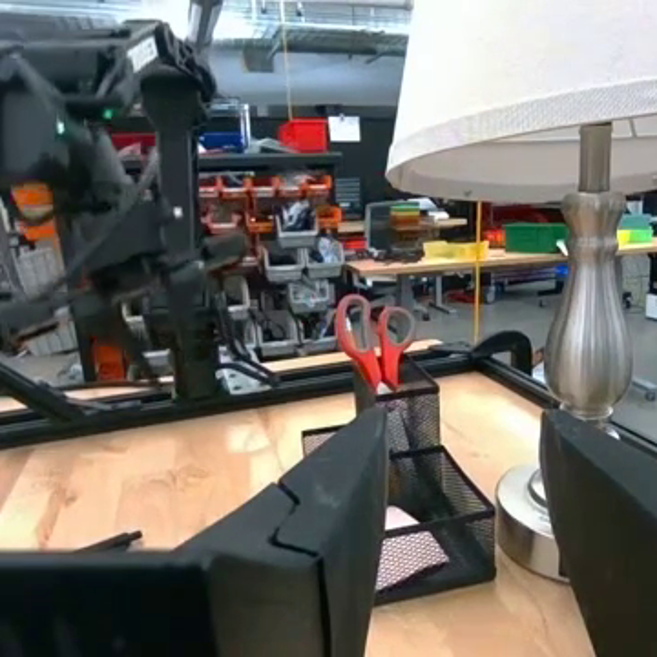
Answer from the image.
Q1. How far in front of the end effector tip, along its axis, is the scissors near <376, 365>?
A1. approx. 38.6 cm

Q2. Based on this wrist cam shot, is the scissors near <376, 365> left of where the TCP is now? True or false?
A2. true

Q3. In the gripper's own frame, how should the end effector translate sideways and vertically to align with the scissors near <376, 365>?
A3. 3.7 cm left; 15.9 cm down

